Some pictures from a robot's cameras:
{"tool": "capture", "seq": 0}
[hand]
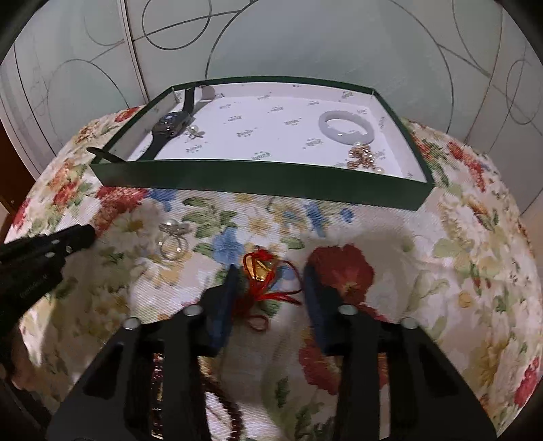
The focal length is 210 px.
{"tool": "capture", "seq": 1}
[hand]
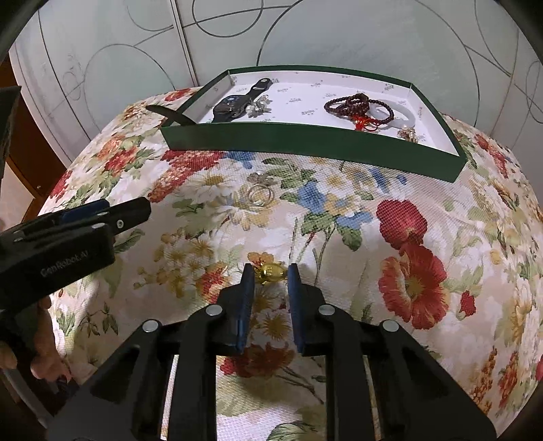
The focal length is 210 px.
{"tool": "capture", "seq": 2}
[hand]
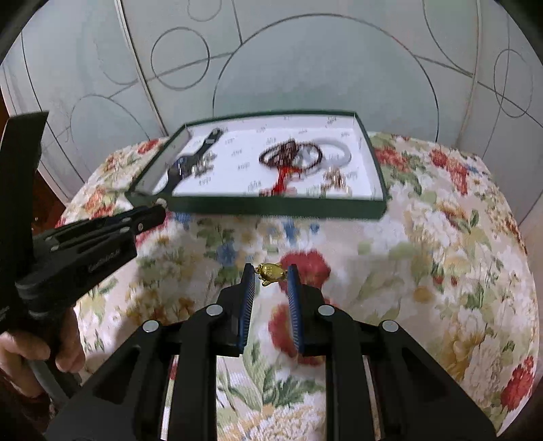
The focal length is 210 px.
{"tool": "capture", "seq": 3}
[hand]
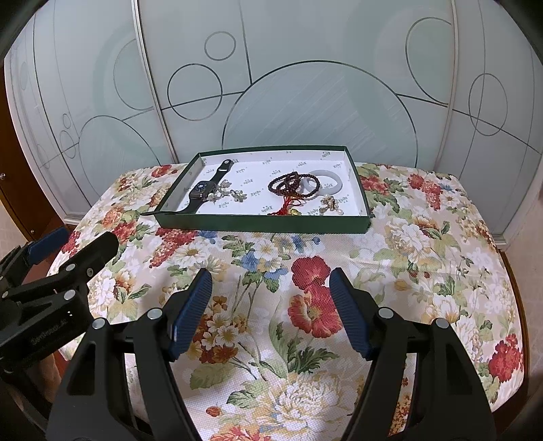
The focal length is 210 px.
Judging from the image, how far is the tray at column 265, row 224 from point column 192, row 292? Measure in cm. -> 20.0 cm
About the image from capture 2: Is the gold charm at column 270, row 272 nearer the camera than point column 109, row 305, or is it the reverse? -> the gold charm at column 270, row 272
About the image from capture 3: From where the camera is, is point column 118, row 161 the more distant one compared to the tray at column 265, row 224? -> yes
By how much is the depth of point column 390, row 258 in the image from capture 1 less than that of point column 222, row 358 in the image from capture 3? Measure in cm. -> 5.0 cm
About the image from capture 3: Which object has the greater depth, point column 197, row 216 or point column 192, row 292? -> point column 197, row 216
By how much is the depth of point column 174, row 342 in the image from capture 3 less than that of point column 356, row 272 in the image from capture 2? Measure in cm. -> 11.2 cm
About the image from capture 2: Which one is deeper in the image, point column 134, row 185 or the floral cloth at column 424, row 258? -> point column 134, row 185
